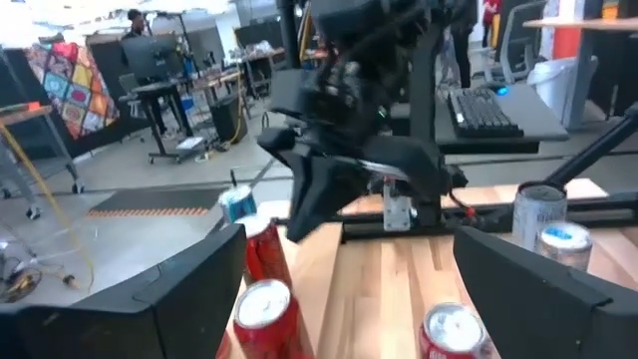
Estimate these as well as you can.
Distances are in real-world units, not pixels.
### The point at (413, 274) to the point at (136, 130), how far?
Roughly 6.03 metres in a straight line.

### Between the point at (250, 85) and the point at (22, 127), which is at greater depth?
The point at (250, 85), I'd say.

### Find the distance between the point at (136, 130) and the camera.
That's 5.46 metres.

### How much larger is the depth of the point at (307, 192) than that of the point at (534, 320)?
It's 0.21 metres farther away.

